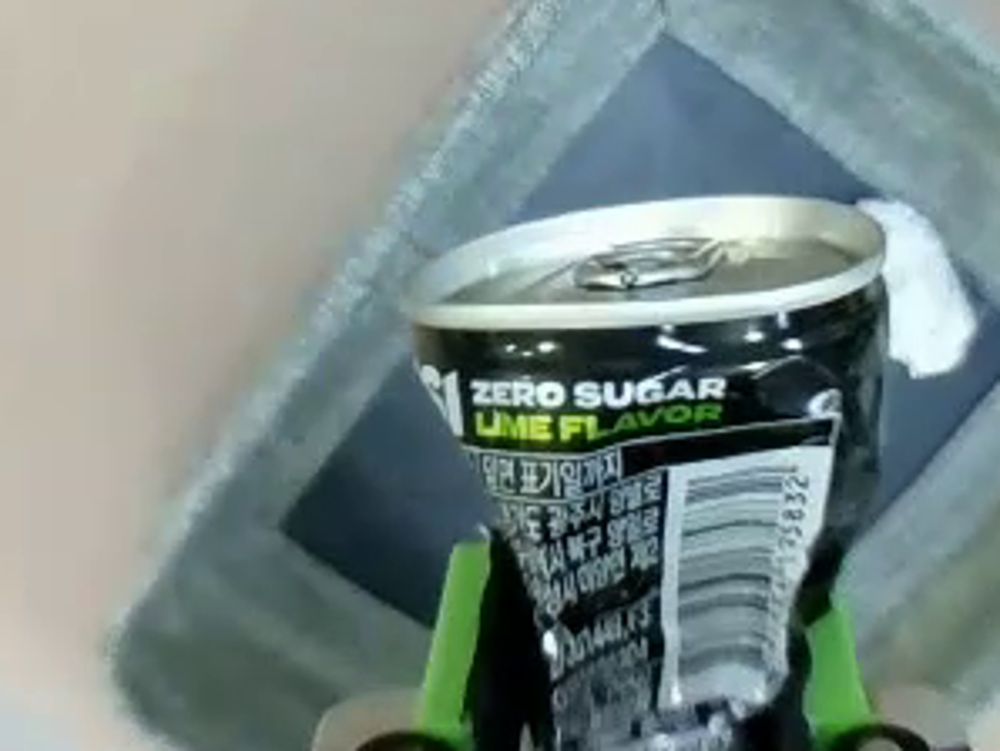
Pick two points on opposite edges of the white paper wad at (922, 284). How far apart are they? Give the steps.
Physical size ~ 5.5 cm
Edges: (904, 204), (942, 374)
Size in pixels = sqrt((942 - 904)**2 + (374 - 204)**2) = 174 px
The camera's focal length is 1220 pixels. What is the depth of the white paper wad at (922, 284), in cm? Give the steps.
Distance = focal length * physical size / size in pixels = 1220 * 5.5 / 174 = 38.6 cm
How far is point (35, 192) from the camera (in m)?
0.366
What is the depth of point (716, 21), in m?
0.353
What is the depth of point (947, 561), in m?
0.393
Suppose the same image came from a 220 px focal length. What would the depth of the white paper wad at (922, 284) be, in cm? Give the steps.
Distance = focal length * physical size / size in pixels = 220 * 5.5 / 174 = 7.0 cm
